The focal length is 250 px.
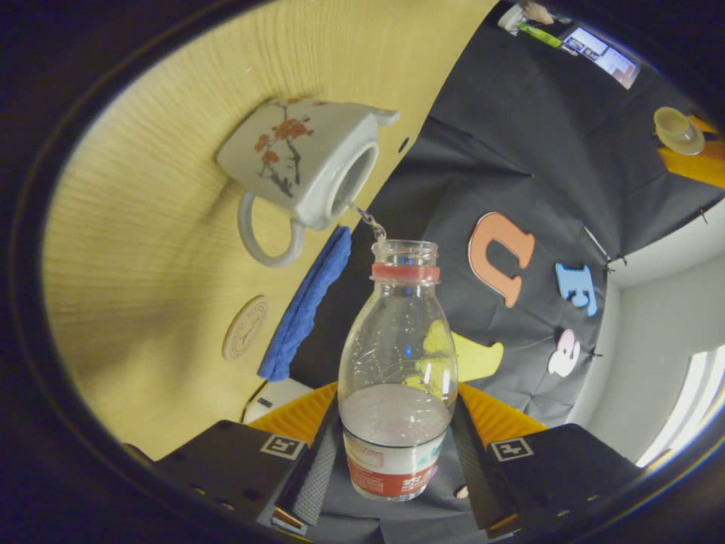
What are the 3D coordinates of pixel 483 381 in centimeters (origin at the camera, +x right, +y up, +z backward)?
(39.6, -42.3, -66.8)

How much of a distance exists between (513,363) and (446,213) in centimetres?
66.8

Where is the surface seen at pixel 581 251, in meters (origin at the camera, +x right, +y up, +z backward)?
(1.166, 0.141, -0.909)

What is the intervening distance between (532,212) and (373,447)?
1.138 m

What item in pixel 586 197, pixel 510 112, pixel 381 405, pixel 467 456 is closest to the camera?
pixel 467 456

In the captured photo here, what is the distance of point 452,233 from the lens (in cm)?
76.1

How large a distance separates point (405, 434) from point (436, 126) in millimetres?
1060

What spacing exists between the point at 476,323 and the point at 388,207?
0.519m

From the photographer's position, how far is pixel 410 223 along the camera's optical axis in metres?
0.746

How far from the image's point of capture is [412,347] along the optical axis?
0.095 m

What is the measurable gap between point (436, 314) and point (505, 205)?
959 mm

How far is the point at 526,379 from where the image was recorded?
693 millimetres

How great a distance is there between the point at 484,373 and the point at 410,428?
0.762 metres

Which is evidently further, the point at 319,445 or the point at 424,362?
the point at 424,362

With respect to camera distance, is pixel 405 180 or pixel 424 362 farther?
pixel 405 180

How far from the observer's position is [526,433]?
0.059 m

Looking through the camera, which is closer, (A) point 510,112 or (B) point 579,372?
(A) point 510,112

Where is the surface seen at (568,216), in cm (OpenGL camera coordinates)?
(106.6, 35.2, -90.5)

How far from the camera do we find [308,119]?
0.070 metres

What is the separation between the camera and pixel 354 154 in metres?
0.077

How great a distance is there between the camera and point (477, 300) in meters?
0.730

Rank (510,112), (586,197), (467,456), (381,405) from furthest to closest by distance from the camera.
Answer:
(586,197) > (510,112) > (381,405) > (467,456)

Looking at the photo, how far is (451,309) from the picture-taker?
27.91 inches
